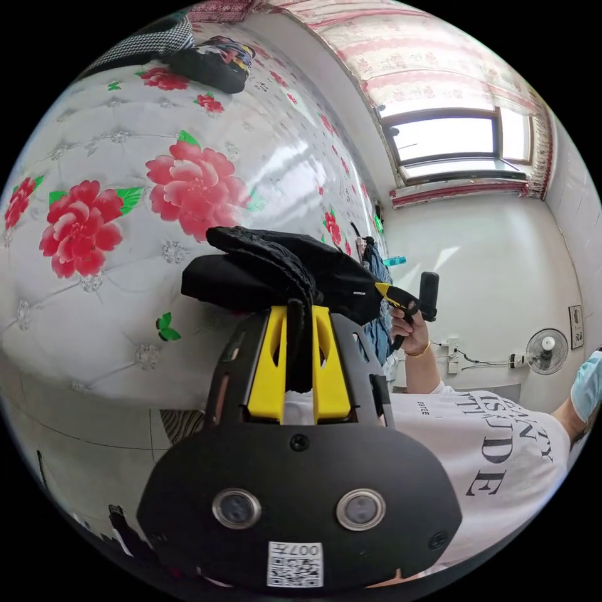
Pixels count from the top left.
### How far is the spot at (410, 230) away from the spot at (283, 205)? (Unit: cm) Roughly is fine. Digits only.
174

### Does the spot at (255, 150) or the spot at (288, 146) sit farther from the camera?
spot at (288, 146)

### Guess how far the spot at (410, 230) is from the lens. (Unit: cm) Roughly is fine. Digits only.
154

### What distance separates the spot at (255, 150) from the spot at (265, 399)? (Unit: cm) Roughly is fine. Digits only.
46

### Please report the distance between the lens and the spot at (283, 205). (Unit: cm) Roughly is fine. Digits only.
36

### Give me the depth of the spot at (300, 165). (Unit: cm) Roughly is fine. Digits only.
45

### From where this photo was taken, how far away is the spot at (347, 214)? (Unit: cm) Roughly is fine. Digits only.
77

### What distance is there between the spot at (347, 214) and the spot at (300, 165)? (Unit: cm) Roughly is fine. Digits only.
40

